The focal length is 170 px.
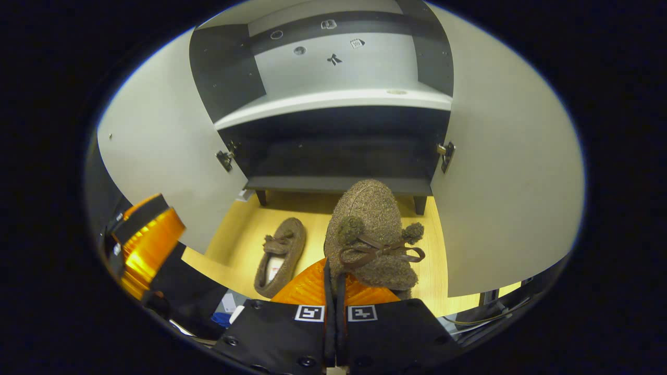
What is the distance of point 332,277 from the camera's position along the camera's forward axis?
0.107 meters

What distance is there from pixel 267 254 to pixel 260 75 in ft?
2.033

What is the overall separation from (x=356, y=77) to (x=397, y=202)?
0.435m

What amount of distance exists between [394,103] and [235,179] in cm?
39.6

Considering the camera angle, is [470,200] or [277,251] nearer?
[470,200]

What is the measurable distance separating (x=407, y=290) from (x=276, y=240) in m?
0.288

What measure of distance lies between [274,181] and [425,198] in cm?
37.7

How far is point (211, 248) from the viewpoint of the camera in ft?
1.265

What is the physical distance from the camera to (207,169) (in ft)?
0.934

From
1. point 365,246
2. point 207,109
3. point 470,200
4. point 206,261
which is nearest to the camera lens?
point 365,246

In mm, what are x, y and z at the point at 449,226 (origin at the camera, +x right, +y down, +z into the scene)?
(191, 65, 219)

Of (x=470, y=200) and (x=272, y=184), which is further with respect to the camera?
(x=272, y=184)

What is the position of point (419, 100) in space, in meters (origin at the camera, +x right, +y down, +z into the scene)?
(0.125, -0.149, 0.182)

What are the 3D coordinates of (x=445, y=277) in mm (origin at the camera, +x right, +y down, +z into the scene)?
(251, 221, 260)

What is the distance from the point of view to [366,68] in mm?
343

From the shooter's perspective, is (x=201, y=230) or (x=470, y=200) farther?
(x=201, y=230)

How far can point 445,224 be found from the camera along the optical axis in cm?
23.3

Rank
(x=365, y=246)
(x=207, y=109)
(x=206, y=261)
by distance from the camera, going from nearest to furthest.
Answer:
(x=365, y=246)
(x=207, y=109)
(x=206, y=261)

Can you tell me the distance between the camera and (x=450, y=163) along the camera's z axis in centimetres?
21.5

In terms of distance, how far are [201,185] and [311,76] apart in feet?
1.498

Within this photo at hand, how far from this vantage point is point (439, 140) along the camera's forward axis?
0.247 m

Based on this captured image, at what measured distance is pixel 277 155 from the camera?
0.488 m

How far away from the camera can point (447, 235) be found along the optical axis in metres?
0.221
